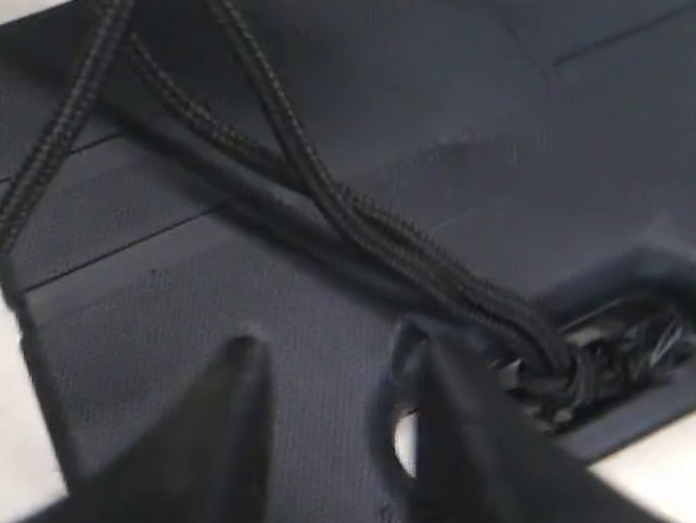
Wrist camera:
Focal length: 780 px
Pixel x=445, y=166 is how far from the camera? Its depth is about 24.2 cm.
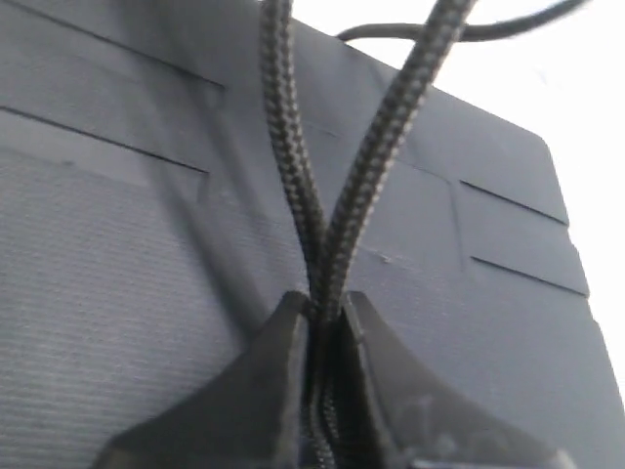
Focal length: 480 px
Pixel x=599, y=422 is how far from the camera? Its depth is about 18.2 cm.
